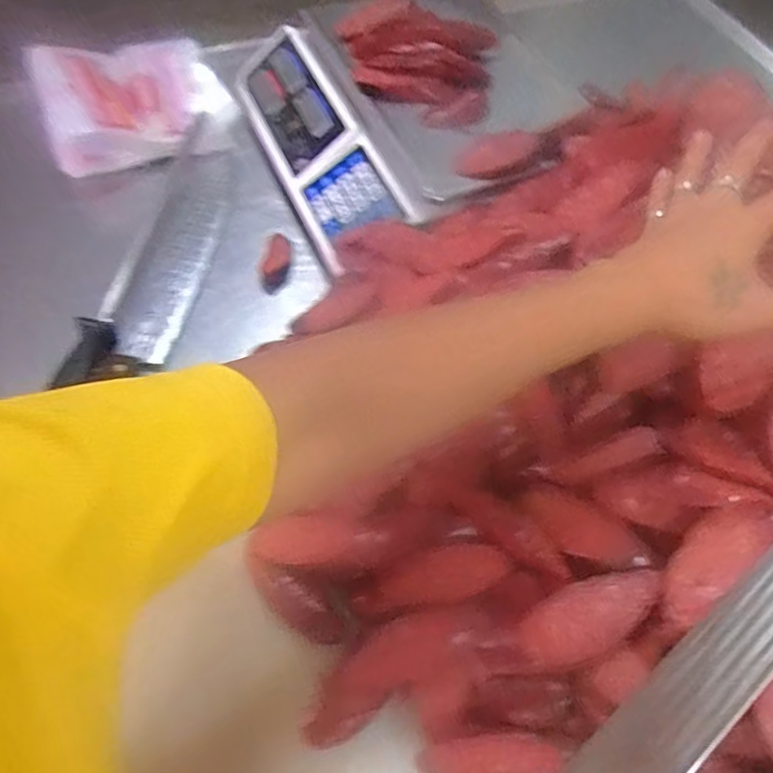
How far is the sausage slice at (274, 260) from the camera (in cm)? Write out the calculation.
Edges: (283, 234), (268, 294)
Actual span ≈ 6.2 cm
Span in pixels = √((283 − 268)² + (294 − 234)²) = 62 px
Focal length ≈ 620 px
Depth = focal length × actual span ÷ span in pixels = 620 × 6.2 ÷ 62 = 62.0 cm
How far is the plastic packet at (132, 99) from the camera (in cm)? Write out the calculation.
Edges: (38, 104), (238, 106)
Actual span ≈ 21.7 cm
Span in pixels = √((238 − 38)² + (106 − 104)²) = 200 px
Depth = focal length × actual span ÷ span in pixels = 620 × 21.7 ÷ 200 = 67.3 cm
